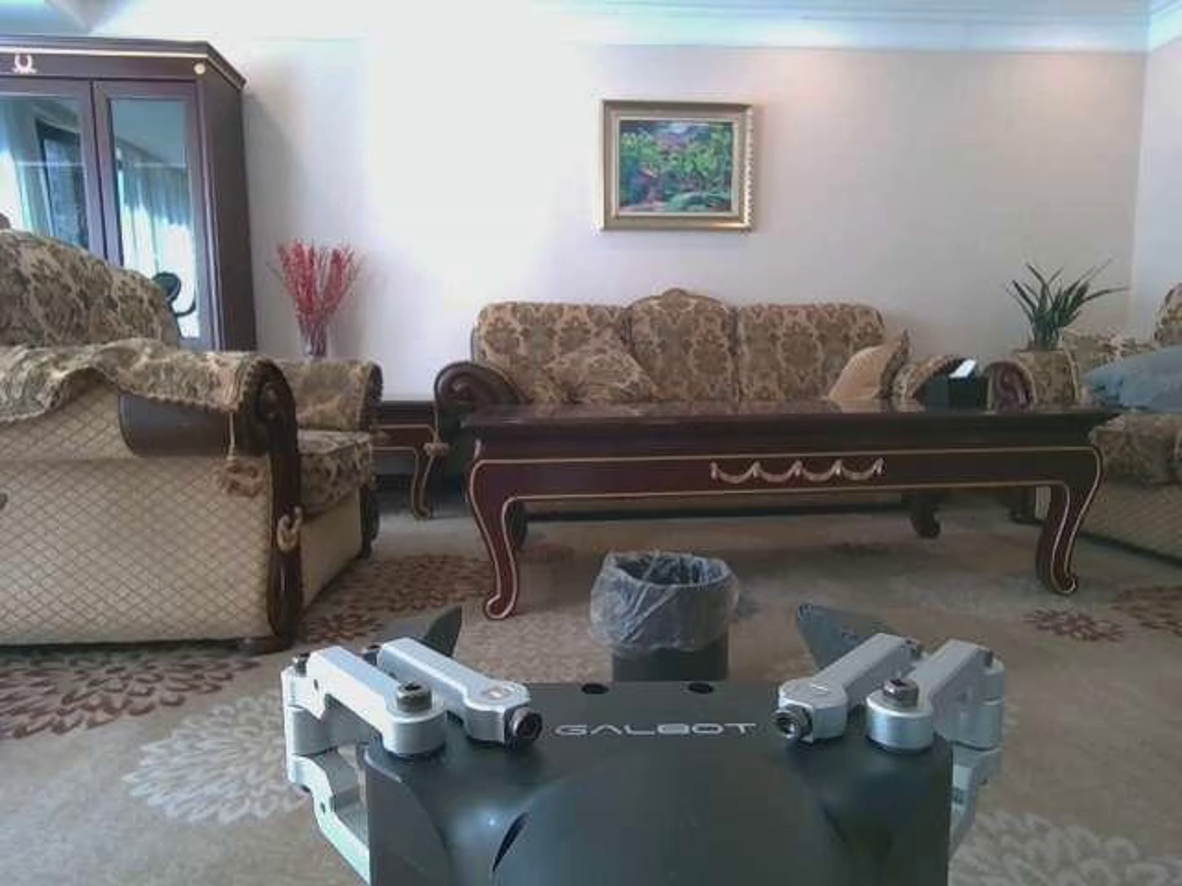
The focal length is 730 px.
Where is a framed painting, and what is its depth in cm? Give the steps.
Pixel: (675, 155)
Edge pixels: (603, 164), (751, 166)
Apparent size = √((751 − 603)² + (166 − 164)²) = 148 px
True size ≈ 77.5 cm
Distance = focal length × true size / apparent size = 730 × 77.5 / 148 = 382.3 cm
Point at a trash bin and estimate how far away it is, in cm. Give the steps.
Pixel: (662, 608)
Edge pixels: (591, 616), (730, 616)
Apparent size = 730 − 591 = 139 px
True size ≈ 24.4 cm
Distance = focal length × true size / apparent size = 730 × 24.4 / 139 = 128.1 cm
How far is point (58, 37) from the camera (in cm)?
308.9
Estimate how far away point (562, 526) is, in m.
2.934
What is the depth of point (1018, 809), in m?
1.022
